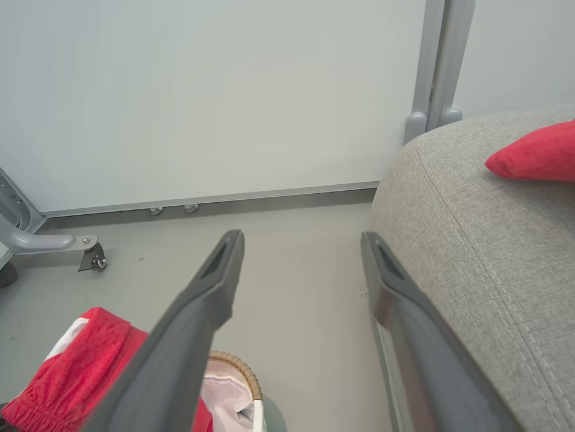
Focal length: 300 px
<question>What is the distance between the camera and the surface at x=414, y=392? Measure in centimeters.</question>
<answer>About 6.3 centimeters</answer>
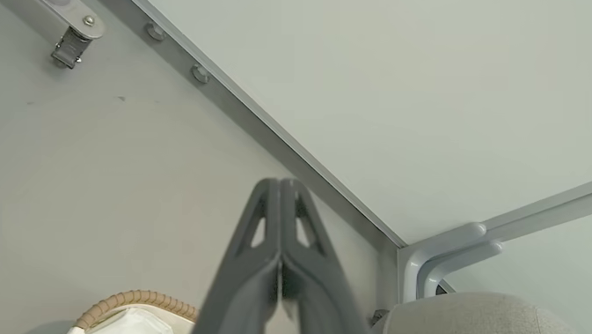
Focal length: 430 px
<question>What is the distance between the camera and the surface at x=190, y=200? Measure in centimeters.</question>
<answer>About 63.5 centimeters</answer>
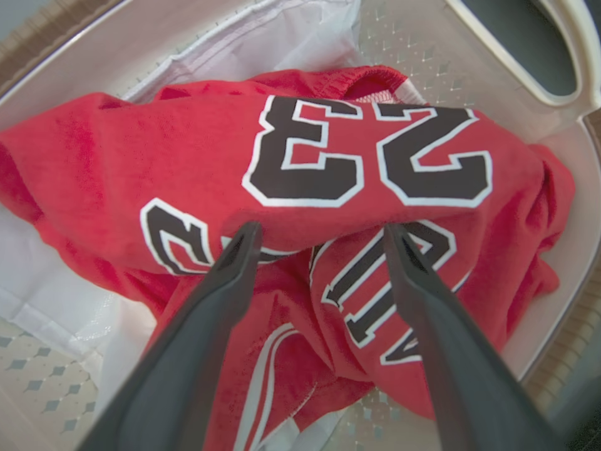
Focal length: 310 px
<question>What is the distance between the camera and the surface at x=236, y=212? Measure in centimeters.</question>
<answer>About 10.2 centimeters</answer>
